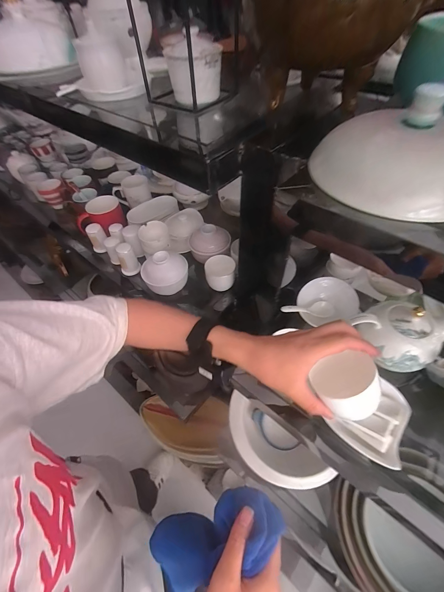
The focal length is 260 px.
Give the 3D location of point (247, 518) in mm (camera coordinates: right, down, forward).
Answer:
(27, 234, 278)

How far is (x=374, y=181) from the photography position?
0.29 meters

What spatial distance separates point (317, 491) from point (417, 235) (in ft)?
3.05

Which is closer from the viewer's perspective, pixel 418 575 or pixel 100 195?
pixel 418 575

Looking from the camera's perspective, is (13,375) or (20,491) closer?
(20,491)

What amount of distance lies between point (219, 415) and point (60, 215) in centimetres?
95.4

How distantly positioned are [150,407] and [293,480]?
0.76 meters

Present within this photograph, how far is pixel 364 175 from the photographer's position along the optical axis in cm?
29.3

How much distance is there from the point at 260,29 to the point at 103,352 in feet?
1.64

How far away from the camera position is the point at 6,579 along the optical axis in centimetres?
16.8

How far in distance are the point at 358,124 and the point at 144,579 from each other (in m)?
0.67

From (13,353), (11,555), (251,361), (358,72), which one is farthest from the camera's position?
(358,72)

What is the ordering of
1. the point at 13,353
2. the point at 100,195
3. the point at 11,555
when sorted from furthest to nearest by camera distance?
the point at 100,195 → the point at 13,353 → the point at 11,555

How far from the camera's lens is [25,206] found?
1.15m

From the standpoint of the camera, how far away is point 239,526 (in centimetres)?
27.4

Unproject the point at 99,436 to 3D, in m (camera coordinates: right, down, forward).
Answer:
(-0.599, 0.686, 1.293)

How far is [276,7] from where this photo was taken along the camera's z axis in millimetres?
325

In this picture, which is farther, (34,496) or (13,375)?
(13,375)

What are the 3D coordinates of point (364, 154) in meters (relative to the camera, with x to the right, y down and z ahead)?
(0.159, -0.157, 0.294)

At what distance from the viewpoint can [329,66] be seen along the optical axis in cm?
37.7

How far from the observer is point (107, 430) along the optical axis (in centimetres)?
130.9

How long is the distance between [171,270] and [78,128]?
0.32 meters

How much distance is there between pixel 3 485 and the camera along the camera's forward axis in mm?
191
